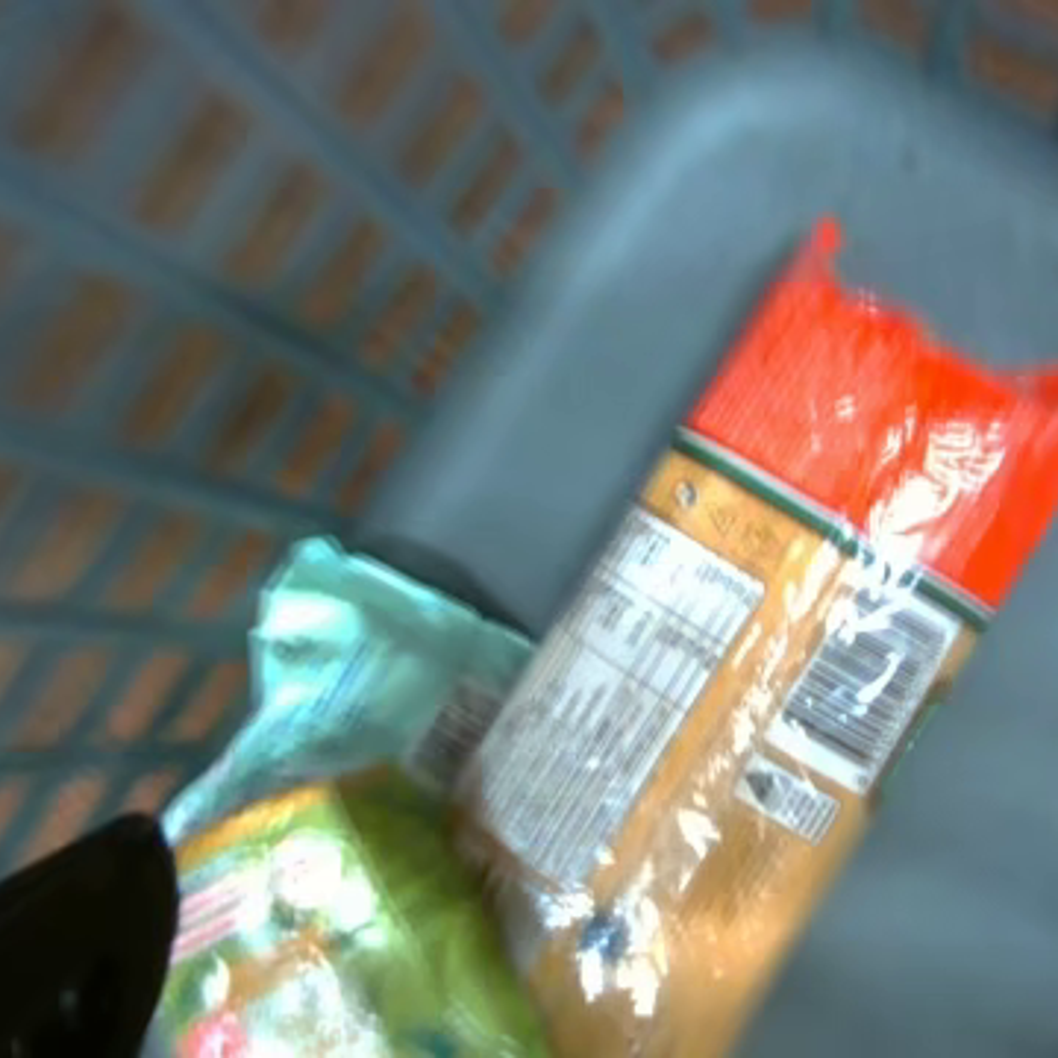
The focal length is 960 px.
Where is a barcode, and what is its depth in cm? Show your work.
Position in the image: (874, 665)
Opposite edges: (815, 769), (913, 595)
Size in the image = sqrt((913 - 815)^2 + (769 - 595)^2) = 200 px
Real size ≈ 4.4 cm
Depth = focal length * real size / size in the image = 960 * 4.4 / 200 = 21.1 cm
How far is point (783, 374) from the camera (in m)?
0.222
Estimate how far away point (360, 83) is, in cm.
17.6
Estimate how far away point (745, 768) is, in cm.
20.9
